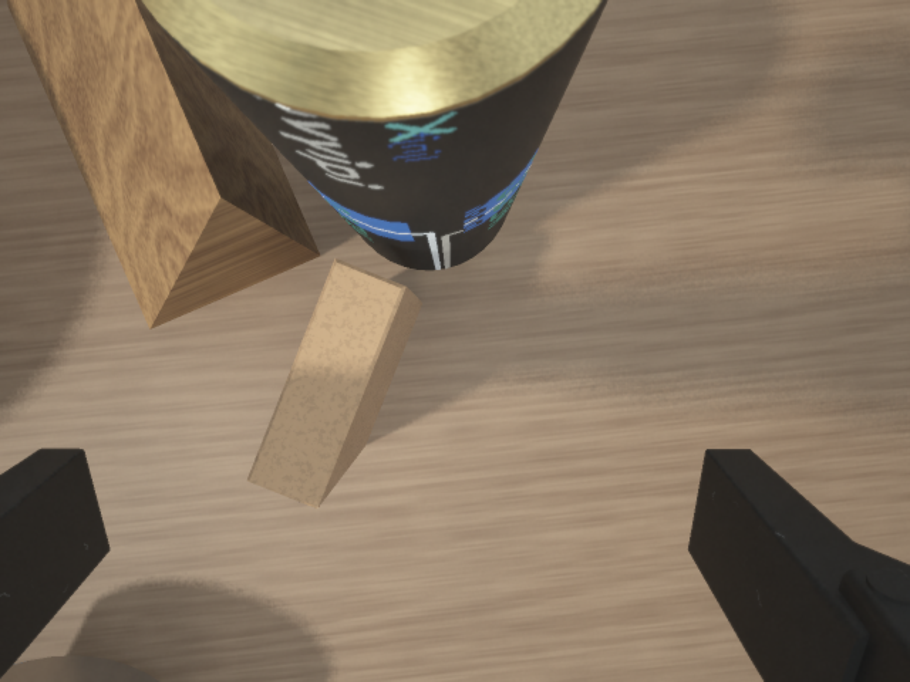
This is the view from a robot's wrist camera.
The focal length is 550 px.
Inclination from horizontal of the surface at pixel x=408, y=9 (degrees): 0
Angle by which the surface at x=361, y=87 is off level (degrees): 45
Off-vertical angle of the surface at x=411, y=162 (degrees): 0
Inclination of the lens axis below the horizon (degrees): 89
